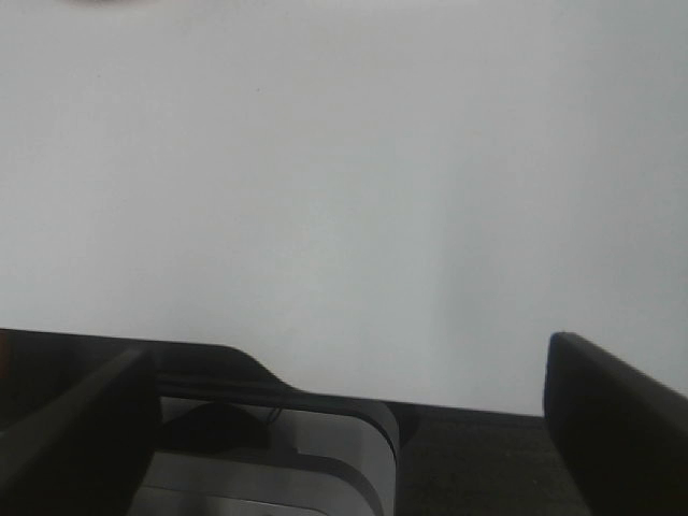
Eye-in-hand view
Question: Where along the depth axis is the surface at <34, 231>, counting from the camera? I need it in centimetres.
Answer: 35.2

Question: Would you say the surface at <443, 165> lies more than 60 centimetres from where the camera is?
Answer: No.

Question: depth of the surface at <634, 194>
I need it in centimetres.
Answer: 29.3

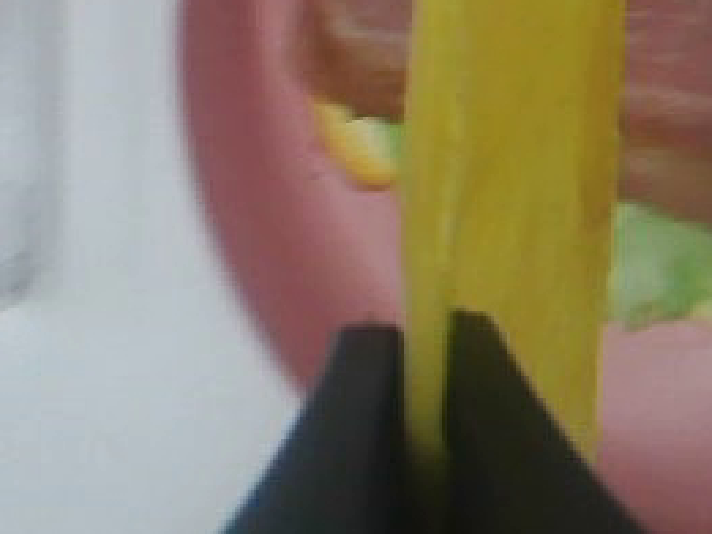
Question: Where along the depth axis is the surface at <265, 162>, counting from the camera? I need it in centimetres.
Answer: 32.8

Question: Would you say the surface at <658, 189> lies more than 60 centimetres from where the camera is?
Answer: No.

Question: depth of the surface at <285, 309>
I need it in centimetres.
Answer: 32.0

